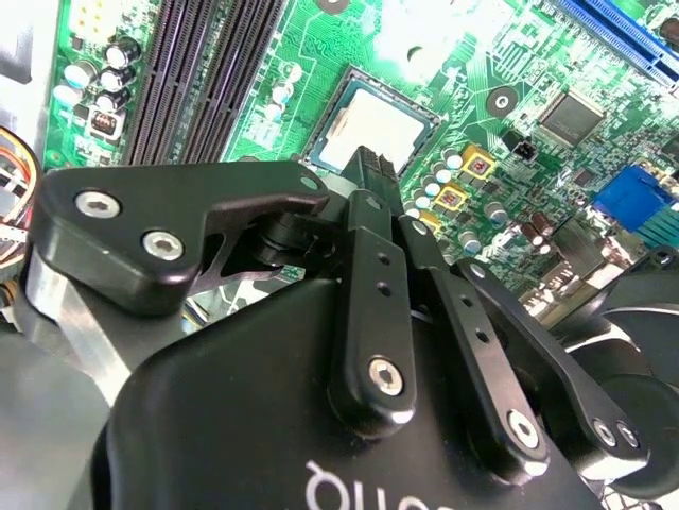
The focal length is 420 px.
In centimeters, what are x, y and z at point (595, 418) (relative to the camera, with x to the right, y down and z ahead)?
(5.8, 3.7, 9.3)

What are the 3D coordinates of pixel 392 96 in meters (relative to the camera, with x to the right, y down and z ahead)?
(0.021, -0.059, 0.159)

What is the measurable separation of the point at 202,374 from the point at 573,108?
0.169m

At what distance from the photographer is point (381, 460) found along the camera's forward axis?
0.062 m

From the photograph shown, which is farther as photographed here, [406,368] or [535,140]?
[535,140]

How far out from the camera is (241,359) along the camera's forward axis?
0.211ft

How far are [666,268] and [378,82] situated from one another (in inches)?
4.66

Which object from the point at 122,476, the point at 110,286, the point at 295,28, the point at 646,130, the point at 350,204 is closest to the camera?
the point at 122,476

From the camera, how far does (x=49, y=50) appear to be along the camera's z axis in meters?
0.158

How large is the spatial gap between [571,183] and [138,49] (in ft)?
0.603

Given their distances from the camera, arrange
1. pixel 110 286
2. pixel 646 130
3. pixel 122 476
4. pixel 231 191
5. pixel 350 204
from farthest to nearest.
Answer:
pixel 646 130
pixel 350 204
pixel 231 191
pixel 110 286
pixel 122 476

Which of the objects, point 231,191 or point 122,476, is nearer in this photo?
point 122,476

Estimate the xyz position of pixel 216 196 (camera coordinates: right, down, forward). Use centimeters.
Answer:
(-2.6, -1.2, 9.1)

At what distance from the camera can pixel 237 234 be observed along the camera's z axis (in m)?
0.102

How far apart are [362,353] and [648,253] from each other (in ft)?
0.427

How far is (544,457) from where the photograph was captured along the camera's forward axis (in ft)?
0.228

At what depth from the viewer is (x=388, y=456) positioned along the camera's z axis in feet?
0.206

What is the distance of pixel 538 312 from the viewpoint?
22.4 centimetres

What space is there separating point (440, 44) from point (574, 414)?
0.413 ft

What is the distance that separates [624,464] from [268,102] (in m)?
0.154

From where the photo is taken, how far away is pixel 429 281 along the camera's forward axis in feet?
0.345

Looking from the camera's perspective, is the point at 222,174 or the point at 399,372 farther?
the point at 222,174

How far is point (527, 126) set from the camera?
0.557 ft
